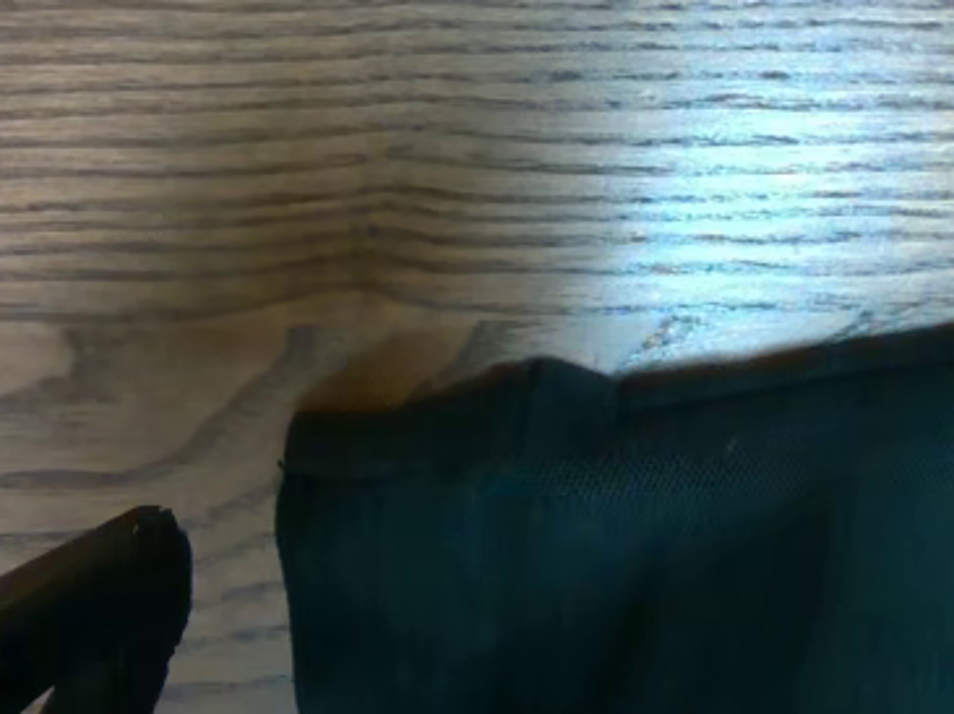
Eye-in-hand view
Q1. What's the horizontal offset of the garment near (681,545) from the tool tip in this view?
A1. That's 1.5 cm right.

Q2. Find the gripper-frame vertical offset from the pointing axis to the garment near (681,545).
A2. It's 3.5 cm down.

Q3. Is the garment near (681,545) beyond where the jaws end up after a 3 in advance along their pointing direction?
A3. No.

